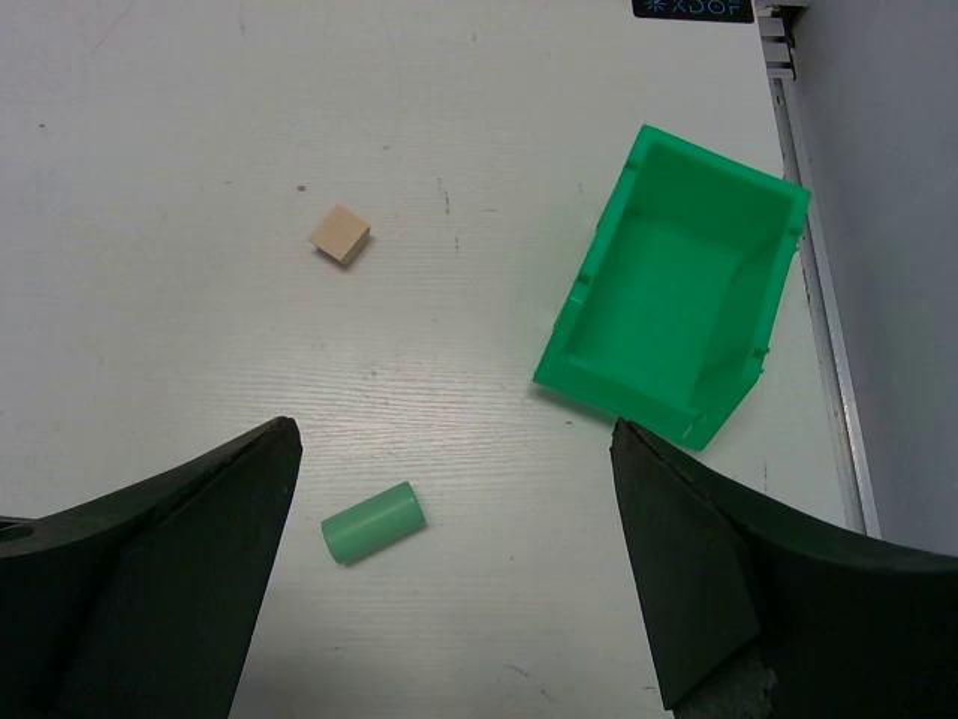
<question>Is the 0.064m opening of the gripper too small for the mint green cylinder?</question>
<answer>no</answer>
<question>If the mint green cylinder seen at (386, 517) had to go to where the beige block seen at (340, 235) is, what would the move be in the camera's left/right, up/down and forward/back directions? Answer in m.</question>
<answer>left 0.042m; up 0.187m; forward 0.057m</answer>
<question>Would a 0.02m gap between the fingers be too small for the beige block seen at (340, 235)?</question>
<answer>yes</answer>
